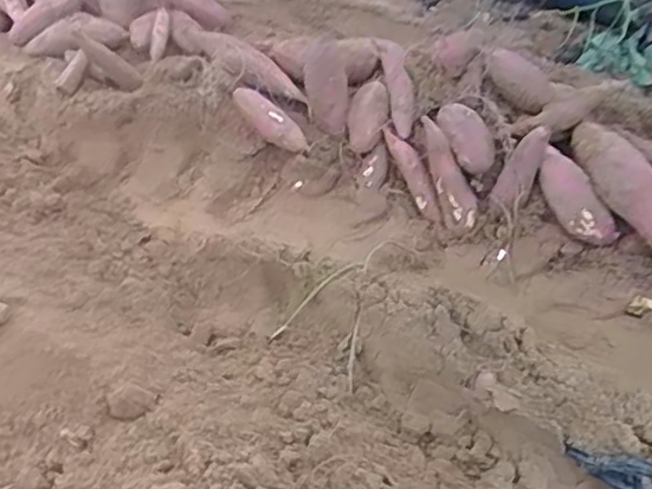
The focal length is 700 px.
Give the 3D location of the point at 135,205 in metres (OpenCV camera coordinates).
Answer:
(-0.393, -0.080, 1.471)

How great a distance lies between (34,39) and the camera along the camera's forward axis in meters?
1.684

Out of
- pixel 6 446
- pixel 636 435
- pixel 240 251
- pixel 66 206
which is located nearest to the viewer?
pixel 636 435

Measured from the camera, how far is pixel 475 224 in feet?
3.916

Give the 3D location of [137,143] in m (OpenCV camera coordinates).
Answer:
(-0.393, -0.210, 1.493)

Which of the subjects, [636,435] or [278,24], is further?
[278,24]

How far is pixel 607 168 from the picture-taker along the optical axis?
0.992 meters

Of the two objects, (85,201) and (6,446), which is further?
(85,201)

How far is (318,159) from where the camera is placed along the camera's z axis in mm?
1366

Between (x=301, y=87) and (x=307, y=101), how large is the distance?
0.039m

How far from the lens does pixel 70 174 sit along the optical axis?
1.466 meters

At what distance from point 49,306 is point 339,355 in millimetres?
477

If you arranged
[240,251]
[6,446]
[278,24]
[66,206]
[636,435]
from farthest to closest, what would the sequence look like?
[278,24] → [66,206] → [240,251] → [6,446] → [636,435]

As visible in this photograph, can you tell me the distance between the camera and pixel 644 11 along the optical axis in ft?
4.006

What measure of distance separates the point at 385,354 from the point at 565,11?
0.829 metres

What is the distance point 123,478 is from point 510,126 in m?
0.796

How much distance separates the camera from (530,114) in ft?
3.932

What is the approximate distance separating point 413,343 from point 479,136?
38.1 cm

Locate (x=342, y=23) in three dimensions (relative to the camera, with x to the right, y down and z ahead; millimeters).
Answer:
(42, -554, 1771)

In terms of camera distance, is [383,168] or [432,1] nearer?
[383,168]

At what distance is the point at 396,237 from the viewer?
1.209 meters

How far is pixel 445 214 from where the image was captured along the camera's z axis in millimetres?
1204

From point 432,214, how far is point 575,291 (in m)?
0.283
